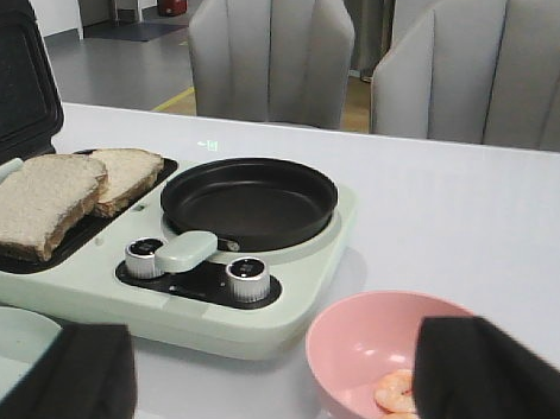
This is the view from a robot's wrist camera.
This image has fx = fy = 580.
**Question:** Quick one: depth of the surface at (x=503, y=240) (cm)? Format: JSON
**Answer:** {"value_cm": 62.6}

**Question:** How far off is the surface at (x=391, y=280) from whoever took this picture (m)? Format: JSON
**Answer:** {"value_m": 0.554}

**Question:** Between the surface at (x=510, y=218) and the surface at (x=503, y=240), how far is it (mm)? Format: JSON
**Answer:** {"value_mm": 52}

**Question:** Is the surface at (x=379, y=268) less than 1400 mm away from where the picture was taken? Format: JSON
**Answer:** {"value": true}

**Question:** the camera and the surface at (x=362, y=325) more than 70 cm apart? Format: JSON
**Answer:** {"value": false}

